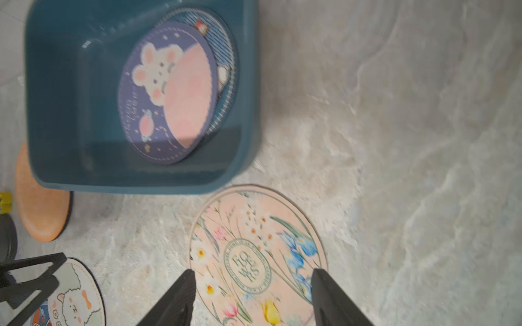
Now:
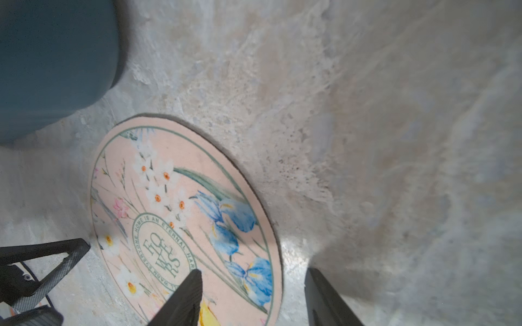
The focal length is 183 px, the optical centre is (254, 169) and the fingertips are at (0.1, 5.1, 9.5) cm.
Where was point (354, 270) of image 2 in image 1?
[365, 281]
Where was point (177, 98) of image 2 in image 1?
[280, 182]
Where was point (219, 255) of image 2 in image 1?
[289, 268]
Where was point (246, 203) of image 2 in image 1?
[312, 240]
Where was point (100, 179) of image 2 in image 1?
[210, 213]
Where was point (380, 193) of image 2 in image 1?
[378, 244]
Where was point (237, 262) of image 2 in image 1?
[300, 273]
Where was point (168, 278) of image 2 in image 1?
[246, 283]
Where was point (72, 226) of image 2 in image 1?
[165, 240]
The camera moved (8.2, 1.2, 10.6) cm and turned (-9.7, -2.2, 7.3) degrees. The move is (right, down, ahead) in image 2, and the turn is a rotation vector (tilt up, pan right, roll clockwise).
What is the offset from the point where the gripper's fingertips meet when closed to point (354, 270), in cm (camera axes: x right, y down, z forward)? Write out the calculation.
Same point in image 1: (365, 281)
Lens distortion: small, but non-square pixels can throw off triangulation
Depth: about 8.7 cm
Right of the camera: about 4.8 cm
Down from the camera: about 4.5 cm
Offset = (right, down, depth) - fingertips = (4.8, 4.5, 8.7) - (0.1, 5.1, 9.5) = (4.7, -0.6, -0.8) cm
Is that point where the fingertips would close? maybe
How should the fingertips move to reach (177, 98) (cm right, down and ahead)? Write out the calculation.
Same point in image 1: (280, 182)
Lens distortion: small
With the camera's turn undone = (280, 182) rotated by (9.7, 2.2, -7.3) degrees = (287, 147)
Parallax in x = 287 - 177 = 110 px
Pixels from centre = 287 - 254 = 33 px
Depth = (focal length * move right - pixels from centre * move ahead) / parallax = (183 * 8.2 - 33 * 10.6) / 110 = (1500.6 - 349.8) / 110 = 1150.8 / 110 = 10.5 cm
Right of the camera: about -4.4 cm
Down from the camera: about -3.8 cm
Offset = (right, down, depth) - fingertips = (-4.4, -3.8, 10.5) - (0.1, 5.1, 9.5) = (-4.5, -8.9, 1.0) cm
Is that point where the fingertips would close? no
